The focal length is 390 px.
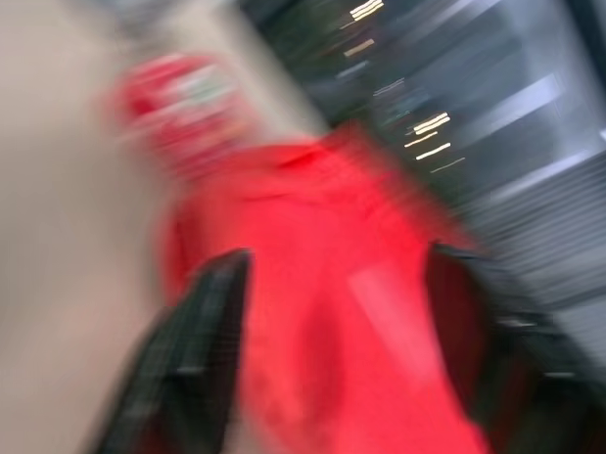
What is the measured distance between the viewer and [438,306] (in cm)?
9.2

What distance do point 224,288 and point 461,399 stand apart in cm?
5.4

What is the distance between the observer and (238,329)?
0.083 meters

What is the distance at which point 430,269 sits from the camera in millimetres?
97

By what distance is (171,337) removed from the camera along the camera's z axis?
0.214 ft

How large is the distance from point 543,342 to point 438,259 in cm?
3.2

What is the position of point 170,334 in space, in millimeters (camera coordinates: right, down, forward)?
(-23, 18, 66)

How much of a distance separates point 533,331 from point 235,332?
0.055 metres

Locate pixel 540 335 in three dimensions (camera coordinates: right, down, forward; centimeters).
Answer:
(3.9, 1.8, 6.4)

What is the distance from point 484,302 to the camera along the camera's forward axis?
0.238 feet

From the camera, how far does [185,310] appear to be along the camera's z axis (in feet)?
0.231

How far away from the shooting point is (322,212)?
0.695ft

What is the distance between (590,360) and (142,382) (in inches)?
2.77

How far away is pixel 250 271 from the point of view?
0.315ft

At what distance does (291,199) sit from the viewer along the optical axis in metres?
0.204

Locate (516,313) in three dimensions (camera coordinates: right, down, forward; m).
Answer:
(0.037, 0.015, 0.067)
